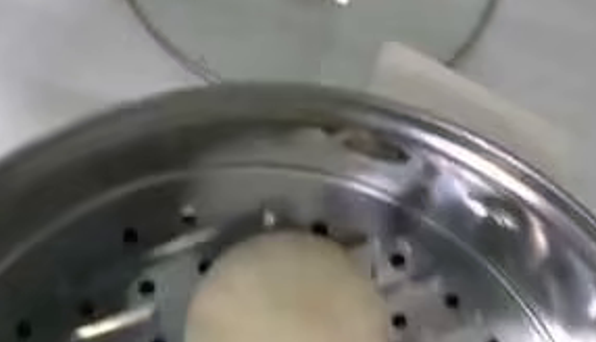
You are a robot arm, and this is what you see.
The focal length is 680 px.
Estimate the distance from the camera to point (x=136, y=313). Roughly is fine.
270 mm
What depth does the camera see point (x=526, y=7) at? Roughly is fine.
502 mm
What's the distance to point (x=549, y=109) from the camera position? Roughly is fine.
484 mm
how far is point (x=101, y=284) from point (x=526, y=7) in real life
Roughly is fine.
371 mm
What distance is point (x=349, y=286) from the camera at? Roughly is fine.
247 mm
